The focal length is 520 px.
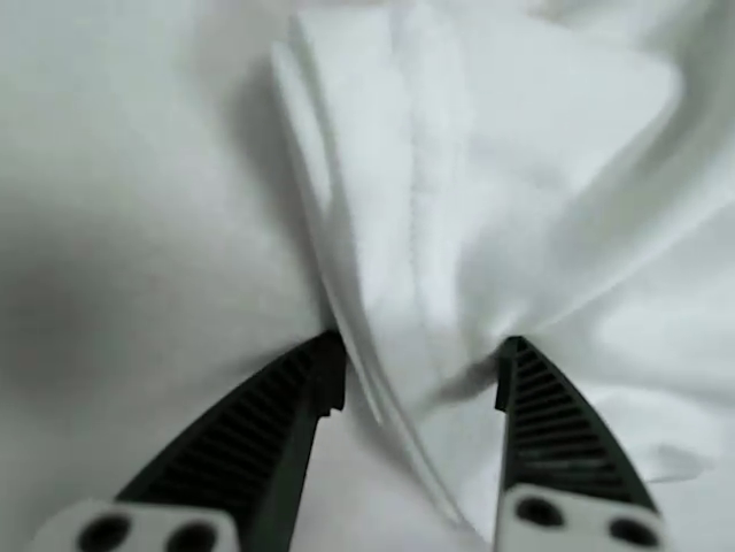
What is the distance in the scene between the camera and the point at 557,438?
3.53 inches

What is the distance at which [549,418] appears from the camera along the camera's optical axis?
0.311 feet

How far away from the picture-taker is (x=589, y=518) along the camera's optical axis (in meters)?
0.074

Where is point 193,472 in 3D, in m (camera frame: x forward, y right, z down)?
(0.088, -0.027, 0.034)

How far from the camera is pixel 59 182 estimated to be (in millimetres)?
95

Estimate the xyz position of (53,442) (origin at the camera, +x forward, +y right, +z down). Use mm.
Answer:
(125, -72, 41)

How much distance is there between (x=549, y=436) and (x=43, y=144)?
0.332ft

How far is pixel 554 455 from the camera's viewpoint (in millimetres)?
87

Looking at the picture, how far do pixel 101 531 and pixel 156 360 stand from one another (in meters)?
0.049

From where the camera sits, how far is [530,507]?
3.02 inches

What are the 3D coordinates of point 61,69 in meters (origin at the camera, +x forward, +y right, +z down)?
(0.086, -0.048, -0.033)

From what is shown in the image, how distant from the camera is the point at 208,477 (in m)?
0.087

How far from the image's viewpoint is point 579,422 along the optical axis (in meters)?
0.092

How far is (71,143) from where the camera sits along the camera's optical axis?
3.62 inches
